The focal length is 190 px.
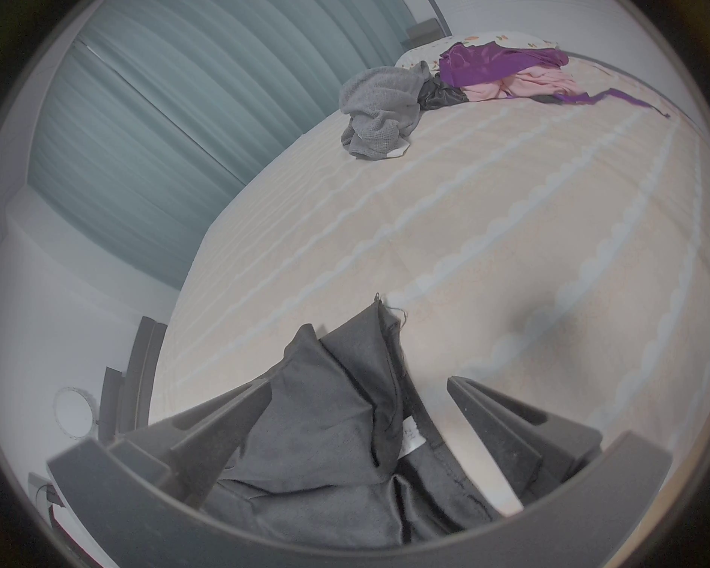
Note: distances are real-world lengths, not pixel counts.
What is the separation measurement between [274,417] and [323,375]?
71mm

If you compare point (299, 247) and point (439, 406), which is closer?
point (439, 406)

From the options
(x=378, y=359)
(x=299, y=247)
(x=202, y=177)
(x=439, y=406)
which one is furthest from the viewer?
(x=202, y=177)

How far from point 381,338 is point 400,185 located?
187 mm

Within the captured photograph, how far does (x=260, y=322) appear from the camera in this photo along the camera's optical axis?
0.817 feet

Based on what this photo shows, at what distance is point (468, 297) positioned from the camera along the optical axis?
0.129m

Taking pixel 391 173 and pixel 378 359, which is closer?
pixel 378 359

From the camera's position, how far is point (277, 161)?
848 millimetres

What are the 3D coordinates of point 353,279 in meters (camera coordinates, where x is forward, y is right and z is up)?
(0.194, -0.002, 0.004)

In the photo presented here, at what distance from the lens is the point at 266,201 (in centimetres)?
51.7

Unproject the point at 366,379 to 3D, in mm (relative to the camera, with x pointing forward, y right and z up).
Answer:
(134, 9, -70)

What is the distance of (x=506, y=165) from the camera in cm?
15.6

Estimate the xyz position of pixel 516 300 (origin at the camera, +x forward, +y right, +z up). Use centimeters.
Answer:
(11.0, 11.1, -1.1)

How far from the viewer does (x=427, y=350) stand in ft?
0.421

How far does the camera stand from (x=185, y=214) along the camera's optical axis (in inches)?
52.93

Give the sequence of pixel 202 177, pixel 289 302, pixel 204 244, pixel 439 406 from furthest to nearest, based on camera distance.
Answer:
pixel 202 177 > pixel 204 244 > pixel 289 302 > pixel 439 406

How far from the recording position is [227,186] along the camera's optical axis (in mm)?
1272

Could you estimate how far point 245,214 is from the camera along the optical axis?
23.89 inches

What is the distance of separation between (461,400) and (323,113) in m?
1.582

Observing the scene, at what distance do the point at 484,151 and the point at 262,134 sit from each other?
1.473 meters

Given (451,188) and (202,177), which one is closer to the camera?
(451,188)

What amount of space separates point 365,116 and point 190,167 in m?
1.633

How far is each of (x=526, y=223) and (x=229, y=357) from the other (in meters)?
0.393
